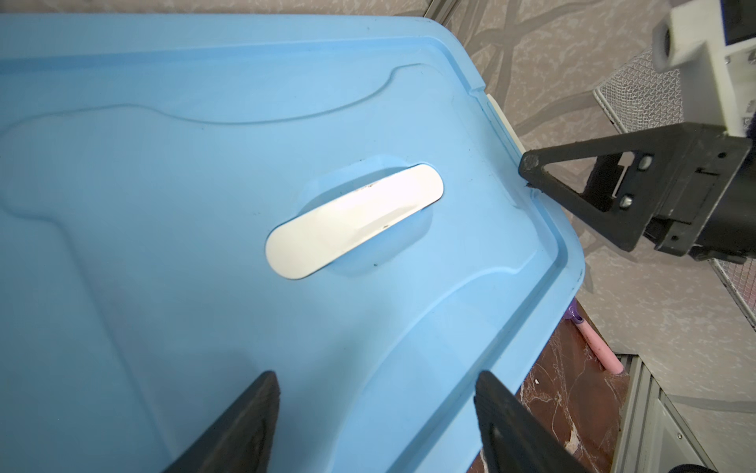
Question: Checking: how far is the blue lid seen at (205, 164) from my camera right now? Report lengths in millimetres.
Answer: 112 mm

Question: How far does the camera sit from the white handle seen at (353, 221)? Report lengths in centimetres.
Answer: 13.3 cm

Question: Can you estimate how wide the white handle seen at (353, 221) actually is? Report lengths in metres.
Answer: 0.025 m

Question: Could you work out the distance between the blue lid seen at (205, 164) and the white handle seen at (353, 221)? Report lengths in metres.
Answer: 0.068 m

